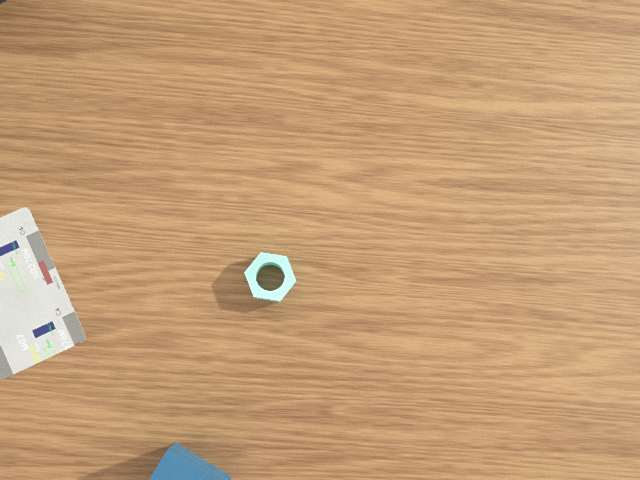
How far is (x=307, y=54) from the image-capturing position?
50.1 centimetres

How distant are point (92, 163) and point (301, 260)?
0.136 meters

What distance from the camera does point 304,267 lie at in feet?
1.584

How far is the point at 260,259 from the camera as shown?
468mm

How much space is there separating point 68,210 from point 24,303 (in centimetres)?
5.9

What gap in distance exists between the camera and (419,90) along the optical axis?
502mm

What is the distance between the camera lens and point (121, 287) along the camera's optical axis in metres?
0.475

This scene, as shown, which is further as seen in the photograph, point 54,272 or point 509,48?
point 509,48

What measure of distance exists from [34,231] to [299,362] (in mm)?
171

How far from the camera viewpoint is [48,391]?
46.5cm

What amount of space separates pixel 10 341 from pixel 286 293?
15.9 cm

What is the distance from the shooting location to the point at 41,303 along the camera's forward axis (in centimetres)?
47.1

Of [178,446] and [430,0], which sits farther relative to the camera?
[430,0]

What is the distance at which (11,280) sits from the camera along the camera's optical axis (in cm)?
47.2

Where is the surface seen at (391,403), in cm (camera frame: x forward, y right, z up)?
(47.4, 4.1, -9.4)

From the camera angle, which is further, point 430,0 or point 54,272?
point 430,0

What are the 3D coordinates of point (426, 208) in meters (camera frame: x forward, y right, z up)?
(0.492, 0.064, 0.019)

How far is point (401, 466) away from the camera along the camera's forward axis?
469 mm

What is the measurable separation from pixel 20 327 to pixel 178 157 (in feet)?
0.436

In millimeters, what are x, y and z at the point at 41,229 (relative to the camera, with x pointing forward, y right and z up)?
(478, -162, 6)

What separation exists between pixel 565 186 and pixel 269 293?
0.191 metres
